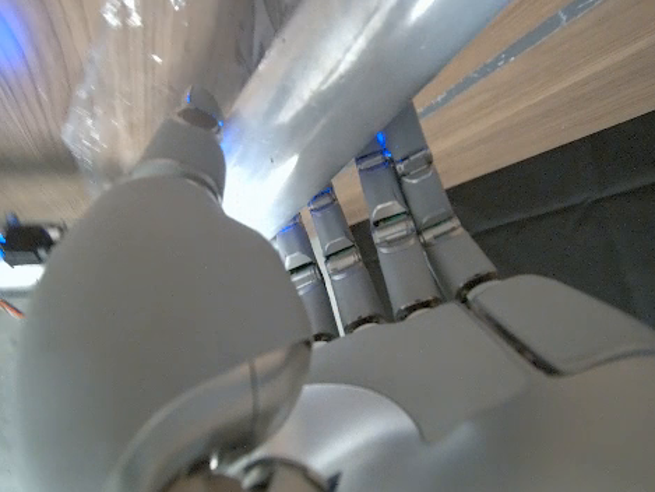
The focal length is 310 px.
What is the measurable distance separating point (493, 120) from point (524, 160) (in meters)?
0.180

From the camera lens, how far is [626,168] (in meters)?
0.379

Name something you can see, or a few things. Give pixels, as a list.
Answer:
- shiny tube (344, 78)

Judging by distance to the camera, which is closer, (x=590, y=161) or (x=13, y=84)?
(x=13, y=84)

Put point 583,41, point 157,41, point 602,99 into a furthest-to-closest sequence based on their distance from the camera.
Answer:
point 602,99
point 583,41
point 157,41

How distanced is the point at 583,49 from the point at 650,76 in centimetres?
11.0

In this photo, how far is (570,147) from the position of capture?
42.8 cm

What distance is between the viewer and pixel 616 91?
0.310 m

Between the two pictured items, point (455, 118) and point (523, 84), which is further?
point (455, 118)

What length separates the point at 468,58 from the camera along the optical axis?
0.240m

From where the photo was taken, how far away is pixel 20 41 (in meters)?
0.176

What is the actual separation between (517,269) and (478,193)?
13.5 cm

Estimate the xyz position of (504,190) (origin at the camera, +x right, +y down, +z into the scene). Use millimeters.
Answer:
(287, -81, 510)

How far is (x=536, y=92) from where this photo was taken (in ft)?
0.975

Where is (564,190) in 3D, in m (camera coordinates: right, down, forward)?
(0.326, -0.069, 0.435)

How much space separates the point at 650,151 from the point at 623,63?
0.157 meters

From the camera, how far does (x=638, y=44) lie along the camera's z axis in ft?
0.808

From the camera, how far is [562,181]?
1.440ft
